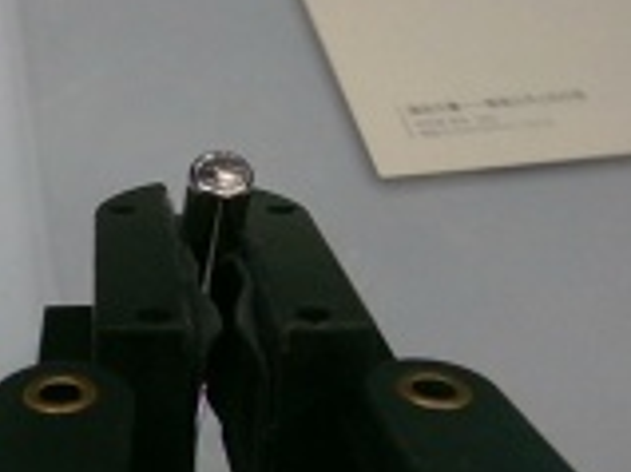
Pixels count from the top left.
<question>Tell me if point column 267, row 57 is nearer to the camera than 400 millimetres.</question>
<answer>yes</answer>
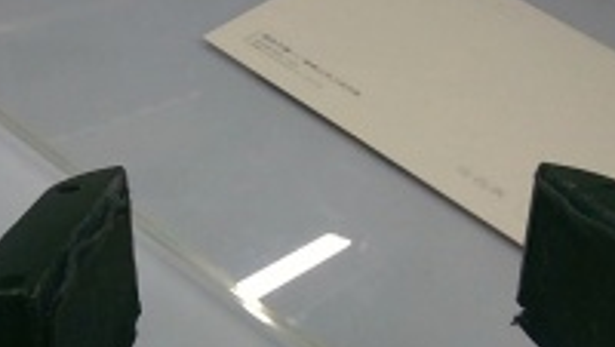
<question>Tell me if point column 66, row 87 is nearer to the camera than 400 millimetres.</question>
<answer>yes</answer>
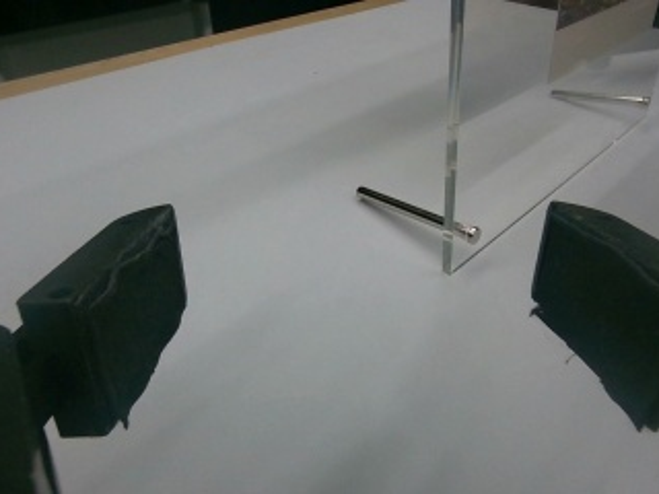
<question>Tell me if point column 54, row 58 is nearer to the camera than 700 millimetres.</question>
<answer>no</answer>
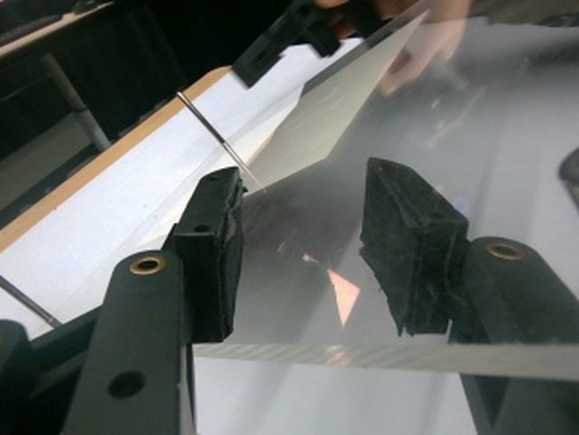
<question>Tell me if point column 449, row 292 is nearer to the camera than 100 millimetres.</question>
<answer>yes</answer>
